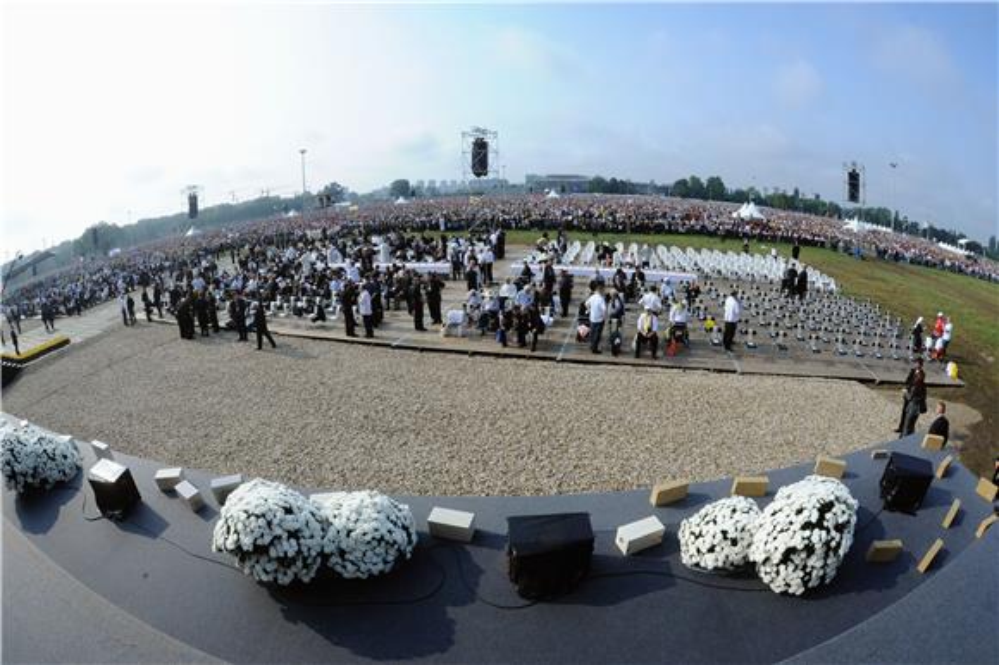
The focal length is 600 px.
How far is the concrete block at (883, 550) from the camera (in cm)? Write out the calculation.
Edge pixels: (867, 551), (903, 549)
Actual size: about 32.2 cm
Size in the image = sqrt((903 - 867)^2 + (551 - 549)^2) = 36 px
Depth = focal length * actual size / size in the image = 600 * 32.2 / 36 = 536.7 cm
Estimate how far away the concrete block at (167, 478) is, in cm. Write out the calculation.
Edge pixels: (153, 479), (183, 479)
Actual size: about 33.0 cm
Size in the image = 183 - 153 = 30 px
Depth = focal length * actual size / size in the image = 600 * 33.0 / 30 = 660.0 cm
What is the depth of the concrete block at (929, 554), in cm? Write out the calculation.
Edge pixels: (943, 539), (919, 573)
Actual size: about 37.3 cm
Size in the image = sqrt((943 - 919)^2 + (573 - 539)^2) = 42 px
Depth = focal length * actual size / size in the image = 600 * 37.3 / 42 = 532.9 cm
